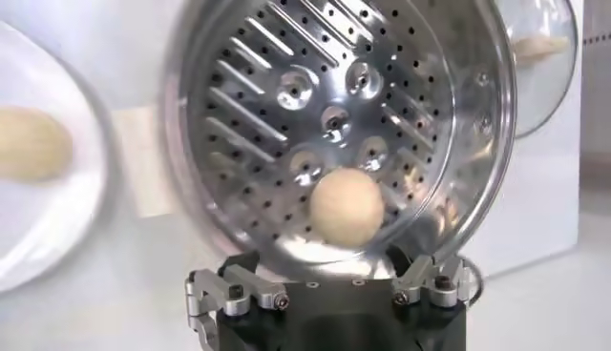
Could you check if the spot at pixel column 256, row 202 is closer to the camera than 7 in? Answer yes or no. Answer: No
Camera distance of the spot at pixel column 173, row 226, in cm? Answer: Approximately 43.1 cm
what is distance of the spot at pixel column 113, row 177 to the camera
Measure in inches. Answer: Approximately 15.6 in
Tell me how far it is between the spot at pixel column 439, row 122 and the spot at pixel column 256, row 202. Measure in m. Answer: Approximately 0.215 m
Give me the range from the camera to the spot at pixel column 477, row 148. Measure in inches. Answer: Approximately 12.6 in
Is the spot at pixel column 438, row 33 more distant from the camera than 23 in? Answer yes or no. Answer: No
